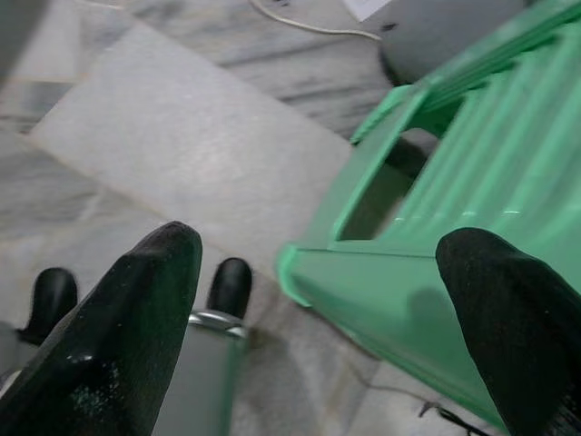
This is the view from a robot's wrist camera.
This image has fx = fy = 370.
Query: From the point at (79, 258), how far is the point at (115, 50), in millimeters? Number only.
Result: 380
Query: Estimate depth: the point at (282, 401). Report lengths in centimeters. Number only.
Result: 65.4
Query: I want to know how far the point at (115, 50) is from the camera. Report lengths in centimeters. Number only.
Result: 67.0
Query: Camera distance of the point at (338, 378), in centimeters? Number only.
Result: 66.4
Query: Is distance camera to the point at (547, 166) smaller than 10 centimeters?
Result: nope
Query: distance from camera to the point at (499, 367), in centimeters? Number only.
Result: 7.7
